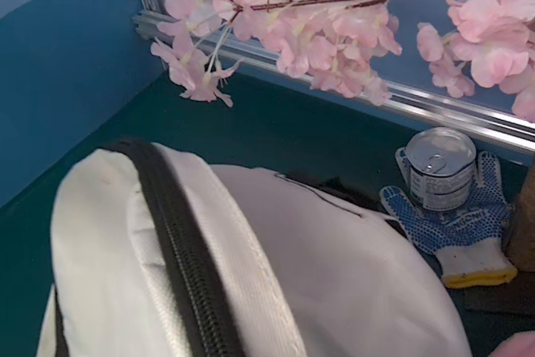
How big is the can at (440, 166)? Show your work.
True size ≈ 9.9 cm
Opposite edges: (428, 129), (454, 208)
Size in the image = √((454 - 428)² + (208 - 129)²) = 83 px
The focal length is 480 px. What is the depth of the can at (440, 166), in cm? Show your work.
Distance from the camera = focal length × true size / size in the image = 480 × 9.9 / 83 = 57.3 cm
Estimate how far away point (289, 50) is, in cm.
33.2
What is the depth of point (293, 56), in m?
0.33
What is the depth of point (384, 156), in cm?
68.1
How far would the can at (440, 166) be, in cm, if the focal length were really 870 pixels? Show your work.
Distance from the camera = focal length × true size / size in the image = 870 × 9.9 / 83 = 103.8 cm
